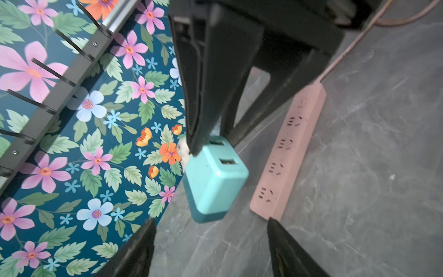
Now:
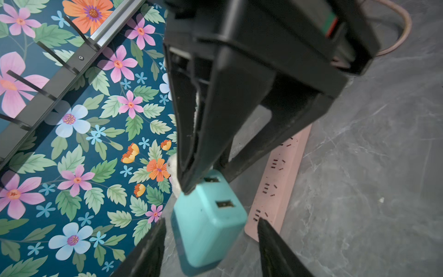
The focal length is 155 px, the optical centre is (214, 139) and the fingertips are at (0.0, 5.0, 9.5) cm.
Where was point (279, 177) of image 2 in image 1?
[286, 156]
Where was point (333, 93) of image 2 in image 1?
[329, 49]
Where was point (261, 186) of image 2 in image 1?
[267, 166]
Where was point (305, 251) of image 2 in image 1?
[309, 226]
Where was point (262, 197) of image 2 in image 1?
[268, 176]
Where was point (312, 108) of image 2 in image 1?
[307, 65]
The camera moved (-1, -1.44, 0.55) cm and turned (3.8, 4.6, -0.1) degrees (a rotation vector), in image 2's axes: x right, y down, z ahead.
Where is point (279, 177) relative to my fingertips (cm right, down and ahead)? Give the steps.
In image 1: (286, 156)
Lens distortion: small, but non-square pixels can throw off triangulation
Depth ~ 25.1 cm
Right of the camera ~ 10.5 cm
Down from the camera ~ 5.8 cm
From the fingertips = (right, down, depth) - fingertips = (10.5, 5.8, 25.1) - (0.0, 5.0, 9.5) = (10.5, 0.8, 15.6) cm
Between the fingers? no
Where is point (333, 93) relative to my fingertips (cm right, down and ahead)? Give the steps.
In image 1: (329, 49)
Lens distortion: small, but non-square pixels can throw off triangulation
Depth ~ 7.6 cm
Right of the camera ~ 5.9 cm
Down from the camera ~ -2.1 cm
From the fingertips = (right, down, depth) - fingertips = (5.9, -2.1, 7.6) - (0.0, 5.0, 9.5) = (5.9, -7.1, -1.9) cm
Between the fingers? no
